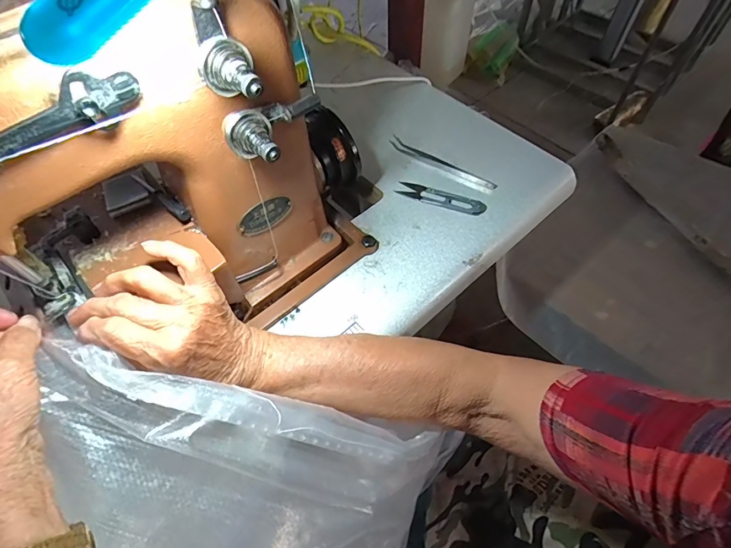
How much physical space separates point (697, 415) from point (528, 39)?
86.97 inches

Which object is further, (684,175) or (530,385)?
(684,175)

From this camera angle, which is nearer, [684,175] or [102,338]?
[102,338]

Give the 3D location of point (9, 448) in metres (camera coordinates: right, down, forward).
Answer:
(-0.201, 0.098, 0.227)

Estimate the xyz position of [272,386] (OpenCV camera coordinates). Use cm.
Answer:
(-7.6, 9.2, 32.9)

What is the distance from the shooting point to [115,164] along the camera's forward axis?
0.805 ft

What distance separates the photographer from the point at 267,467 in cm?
29.4

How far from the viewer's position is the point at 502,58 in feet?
5.756

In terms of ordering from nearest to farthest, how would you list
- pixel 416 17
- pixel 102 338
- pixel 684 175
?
pixel 102 338
pixel 684 175
pixel 416 17

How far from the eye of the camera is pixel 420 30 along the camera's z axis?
5.212 ft

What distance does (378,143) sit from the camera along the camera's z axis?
529mm

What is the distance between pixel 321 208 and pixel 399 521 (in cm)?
29.8

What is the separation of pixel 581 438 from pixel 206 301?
11.00 inches

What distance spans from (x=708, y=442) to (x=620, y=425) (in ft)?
0.154

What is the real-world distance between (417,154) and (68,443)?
0.450 metres

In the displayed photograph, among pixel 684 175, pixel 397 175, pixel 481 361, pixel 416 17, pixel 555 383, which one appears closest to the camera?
pixel 555 383

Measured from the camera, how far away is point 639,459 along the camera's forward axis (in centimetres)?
23.6

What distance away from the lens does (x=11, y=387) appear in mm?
241

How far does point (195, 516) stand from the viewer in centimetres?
27.8

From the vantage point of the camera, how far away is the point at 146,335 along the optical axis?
0.273 meters

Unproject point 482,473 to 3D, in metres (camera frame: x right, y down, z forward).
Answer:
(0.164, 0.280, 0.567)

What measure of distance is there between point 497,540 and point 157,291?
488 millimetres

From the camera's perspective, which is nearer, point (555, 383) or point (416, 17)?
point (555, 383)
